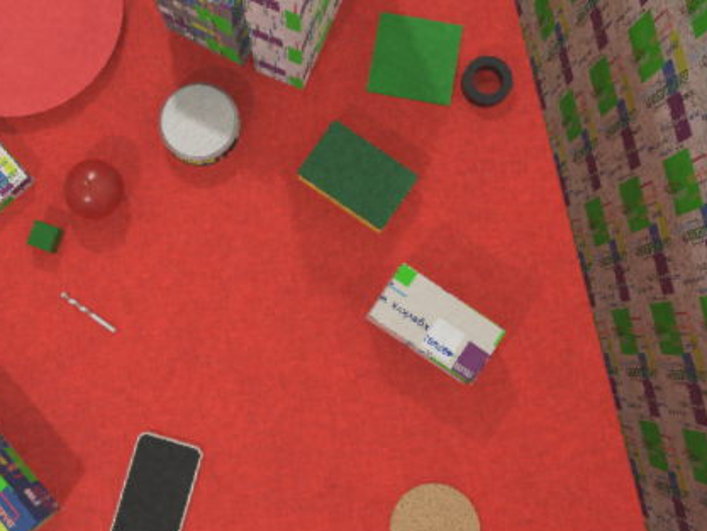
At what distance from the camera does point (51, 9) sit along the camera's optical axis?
1.02m

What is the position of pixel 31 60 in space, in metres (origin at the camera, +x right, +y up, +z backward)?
(-0.353, 0.225, -1.011)

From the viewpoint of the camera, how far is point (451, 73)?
103.0 cm

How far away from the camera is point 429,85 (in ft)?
3.37

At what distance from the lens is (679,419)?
4.682 feet

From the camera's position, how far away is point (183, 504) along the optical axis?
3.190ft

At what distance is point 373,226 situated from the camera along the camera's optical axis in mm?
991

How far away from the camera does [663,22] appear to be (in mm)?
1176

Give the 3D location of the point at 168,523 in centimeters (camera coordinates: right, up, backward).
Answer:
(-18.8, -26.0, -97.0)

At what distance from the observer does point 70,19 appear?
1017 millimetres

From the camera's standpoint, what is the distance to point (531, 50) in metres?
1.73

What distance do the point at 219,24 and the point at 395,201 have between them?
0.25m

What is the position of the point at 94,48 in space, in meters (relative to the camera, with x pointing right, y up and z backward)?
(-0.281, 0.236, -1.006)
